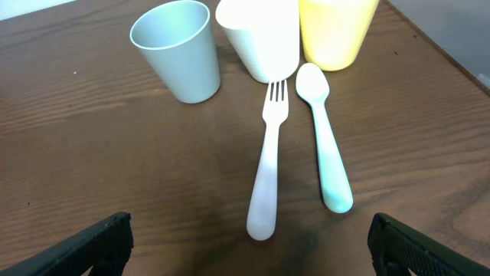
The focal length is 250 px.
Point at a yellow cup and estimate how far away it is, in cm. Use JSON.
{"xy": [334, 19], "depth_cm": 21.7}
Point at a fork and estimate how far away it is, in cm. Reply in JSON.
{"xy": [262, 209], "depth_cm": 19.2}
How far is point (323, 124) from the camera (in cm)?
22.9
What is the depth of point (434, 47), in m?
0.274
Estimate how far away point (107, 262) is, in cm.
8.4
